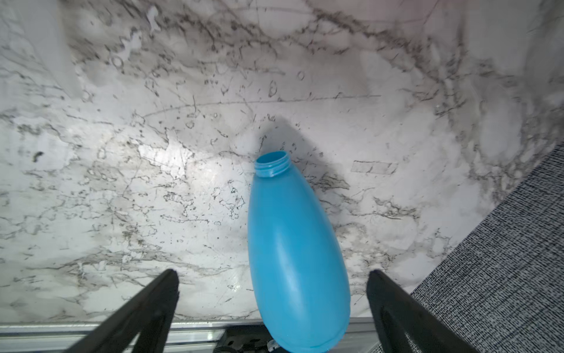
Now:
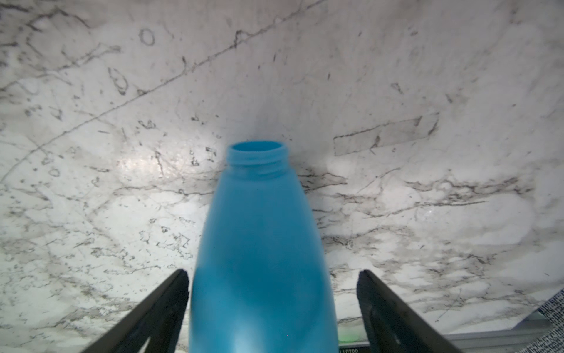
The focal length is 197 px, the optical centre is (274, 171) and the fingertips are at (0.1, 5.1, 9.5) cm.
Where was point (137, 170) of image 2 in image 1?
[246, 143]
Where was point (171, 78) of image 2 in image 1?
[299, 99]
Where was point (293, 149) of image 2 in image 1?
[334, 160]
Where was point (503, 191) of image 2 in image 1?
[409, 215]
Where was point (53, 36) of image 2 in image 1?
[256, 52]
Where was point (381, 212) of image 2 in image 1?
[356, 213]
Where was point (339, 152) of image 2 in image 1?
[353, 170]
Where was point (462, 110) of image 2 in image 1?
[406, 166]
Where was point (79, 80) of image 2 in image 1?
[252, 78]
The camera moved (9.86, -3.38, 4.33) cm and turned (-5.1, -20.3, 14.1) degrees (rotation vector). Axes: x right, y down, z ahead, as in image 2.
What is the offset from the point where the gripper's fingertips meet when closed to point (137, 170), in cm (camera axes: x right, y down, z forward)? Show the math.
In image 1: (246, 143)
Lens distortion: small
With the camera's turn undone = (246, 143) rotated by (5.1, 20.3, -14.1) degrees = (308, 124)
Shift in x = 308 - 137 = 171 px
Pixels from centre = 308 - 274 = 34 px
Depth = (focal length · move right - pixels from centre · move ahead) / shift = (197 · 9.86 - 34 · 4.33) / 171 = (1942.42 - 147.22) / 171 = 1795.2 / 171 = 10.5 cm
Right of the camera = (x - centre x) · depth / focal length = (137 - 274) · 10.5 / 197 = -7.3 cm
Down from the camera = (y - centre y) · depth / focal length = (170 - 171) · 10.5 / 197 = -0.1 cm
From the fingertips = (right, down, depth) - fingertips = (-7.3, -0.1, 10.5) - (0.1, 5.1, 9.5) = (-7.4, -5.2, 1.0) cm
Would the fingertips close on that exact spot? no
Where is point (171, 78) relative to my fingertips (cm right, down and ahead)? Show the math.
In image 1: (299, 99)
Lens distortion: small
With the camera's turn undone = (299, 99) rotated by (5.1, 20.3, -14.1) degrees = (354, 56)
Shift in x = 354 - 171 = 183 px
Pixels from centre = 354 - 274 = 80 px
Depth = (focal length · move right - pixels from centre · move ahead) / shift = (197 · 9.86 - 80 · 4.33) / 183 = (1942.42 - 346.4) / 183 = 1596.02 / 183 = 8.7 cm
Right of the camera ≈ -4.5 cm
Down from the camera ≈ -3.8 cm
From the fingertips = (right, down, depth) - fingertips = (-4.5, -3.8, 8.7) - (0.1, 5.1, 9.5) = (-4.6, -8.9, -0.8) cm
Would the fingertips close on that exact spot? no
